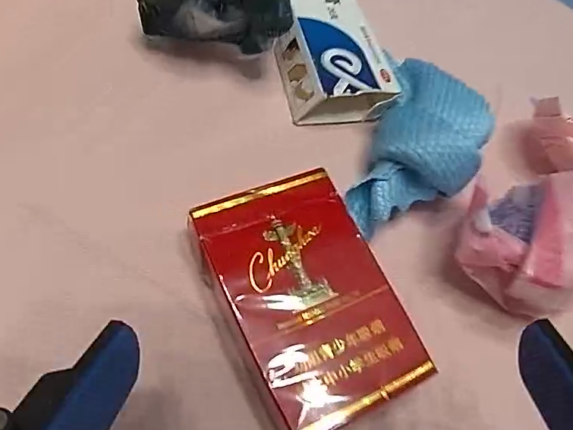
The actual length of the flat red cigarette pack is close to 0.088 m.
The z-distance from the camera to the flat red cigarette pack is 0.153 m.
